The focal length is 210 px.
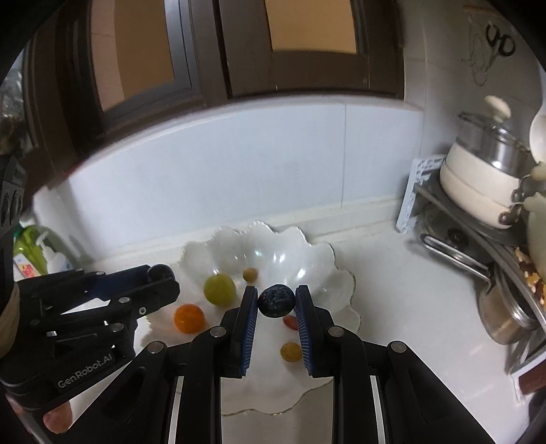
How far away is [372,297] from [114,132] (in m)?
0.599

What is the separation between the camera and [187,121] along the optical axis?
0.865ft

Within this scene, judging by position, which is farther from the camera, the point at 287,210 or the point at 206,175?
the point at 287,210

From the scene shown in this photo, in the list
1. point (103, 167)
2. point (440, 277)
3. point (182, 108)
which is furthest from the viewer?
point (182, 108)

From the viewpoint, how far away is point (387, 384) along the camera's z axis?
2.08 inches

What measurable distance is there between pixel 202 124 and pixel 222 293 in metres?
0.242

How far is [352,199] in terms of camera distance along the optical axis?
1.277 feet

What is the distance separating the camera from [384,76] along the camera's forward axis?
287 millimetres

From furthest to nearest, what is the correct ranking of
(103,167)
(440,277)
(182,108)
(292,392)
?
(182,108), (440,277), (103,167), (292,392)

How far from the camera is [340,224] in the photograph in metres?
0.406

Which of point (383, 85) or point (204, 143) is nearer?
point (204, 143)

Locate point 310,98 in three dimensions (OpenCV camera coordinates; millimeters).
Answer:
(57, -223, 289)

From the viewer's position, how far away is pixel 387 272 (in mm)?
324

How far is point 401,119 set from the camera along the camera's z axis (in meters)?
0.289

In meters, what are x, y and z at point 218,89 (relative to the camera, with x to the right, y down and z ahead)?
(-0.095, -0.239, 0.277)

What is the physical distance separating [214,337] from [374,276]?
12.37 inches

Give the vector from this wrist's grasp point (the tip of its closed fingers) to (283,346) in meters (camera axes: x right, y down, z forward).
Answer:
(0.008, 0.100, 0.105)

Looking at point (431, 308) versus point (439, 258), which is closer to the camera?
point (431, 308)

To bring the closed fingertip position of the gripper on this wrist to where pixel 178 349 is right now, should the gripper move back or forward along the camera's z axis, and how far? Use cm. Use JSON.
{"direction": "back", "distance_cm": 6.1}

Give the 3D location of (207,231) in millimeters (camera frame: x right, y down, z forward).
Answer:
(-126, -7, 374)

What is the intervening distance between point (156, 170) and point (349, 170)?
32.5 centimetres

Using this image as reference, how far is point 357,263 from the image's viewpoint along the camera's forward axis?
0.348 metres

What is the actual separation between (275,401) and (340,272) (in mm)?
177

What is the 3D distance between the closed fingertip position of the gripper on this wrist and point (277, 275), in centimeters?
20.3

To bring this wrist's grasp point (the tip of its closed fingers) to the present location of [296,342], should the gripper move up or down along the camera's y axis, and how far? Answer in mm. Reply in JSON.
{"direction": "down", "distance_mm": 104}

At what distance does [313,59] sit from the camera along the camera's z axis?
264mm

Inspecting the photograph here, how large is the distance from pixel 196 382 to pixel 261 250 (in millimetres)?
292
